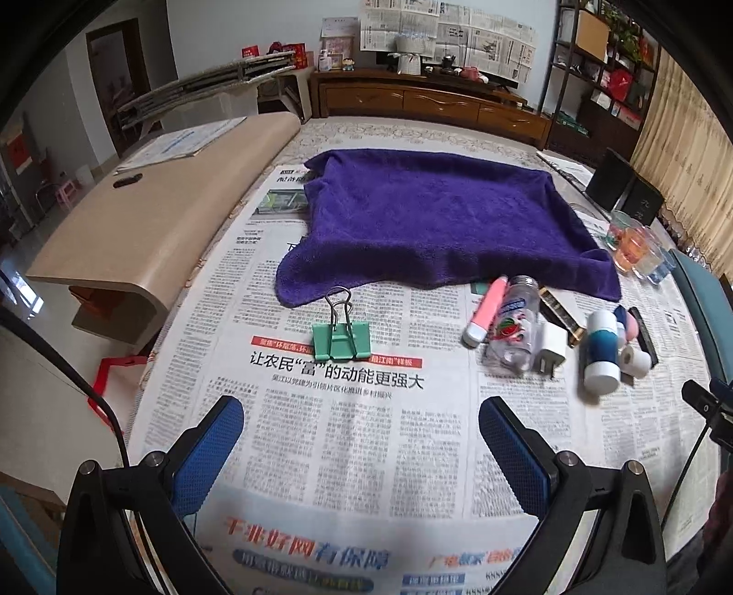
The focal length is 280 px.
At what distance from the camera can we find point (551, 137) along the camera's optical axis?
5.012ft

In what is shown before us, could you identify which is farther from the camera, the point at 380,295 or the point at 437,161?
the point at 437,161

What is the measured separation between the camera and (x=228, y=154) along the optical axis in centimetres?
34.0

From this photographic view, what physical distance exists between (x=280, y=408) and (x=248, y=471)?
5.2 centimetres

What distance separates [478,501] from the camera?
147 millimetres

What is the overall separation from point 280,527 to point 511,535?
0.15 m

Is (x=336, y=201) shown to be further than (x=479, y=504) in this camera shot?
Yes

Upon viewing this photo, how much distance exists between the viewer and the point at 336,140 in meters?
0.45

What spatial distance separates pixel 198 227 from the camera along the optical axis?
26.4 centimetres

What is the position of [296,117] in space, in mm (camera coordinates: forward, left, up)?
(469, 137, 421)

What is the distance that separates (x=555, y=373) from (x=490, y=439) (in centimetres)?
15.6

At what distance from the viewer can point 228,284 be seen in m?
0.25

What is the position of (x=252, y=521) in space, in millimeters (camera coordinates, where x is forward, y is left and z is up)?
(139, 72, -133)

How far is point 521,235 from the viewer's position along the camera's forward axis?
28.7 cm

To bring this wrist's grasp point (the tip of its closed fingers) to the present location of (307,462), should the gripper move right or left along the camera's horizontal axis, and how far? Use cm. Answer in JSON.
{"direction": "left", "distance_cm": 3.5}

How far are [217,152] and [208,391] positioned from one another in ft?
1.23

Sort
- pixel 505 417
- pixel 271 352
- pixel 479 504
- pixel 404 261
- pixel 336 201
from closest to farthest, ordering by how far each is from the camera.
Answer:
pixel 505 417
pixel 479 504
pixel 271 352
pixel 404 261
pixel 336 201

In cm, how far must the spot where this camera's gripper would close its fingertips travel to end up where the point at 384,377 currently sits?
7.1

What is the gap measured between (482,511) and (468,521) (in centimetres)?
1.2

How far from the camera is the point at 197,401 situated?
0.18 m

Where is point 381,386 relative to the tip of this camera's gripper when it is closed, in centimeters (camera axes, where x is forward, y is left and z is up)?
(6.6, -1.4, -1.3)

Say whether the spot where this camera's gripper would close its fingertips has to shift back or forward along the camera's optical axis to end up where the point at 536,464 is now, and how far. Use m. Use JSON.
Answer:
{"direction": "back", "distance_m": 0.068}

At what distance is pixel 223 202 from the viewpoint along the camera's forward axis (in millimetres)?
301

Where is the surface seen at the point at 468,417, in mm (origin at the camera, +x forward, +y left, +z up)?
(181, -76, -70)

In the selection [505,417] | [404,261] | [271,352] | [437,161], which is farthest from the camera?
[437,161]

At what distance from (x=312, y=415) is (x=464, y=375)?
114 mm

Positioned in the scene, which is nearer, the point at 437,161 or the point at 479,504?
the point at 479,504
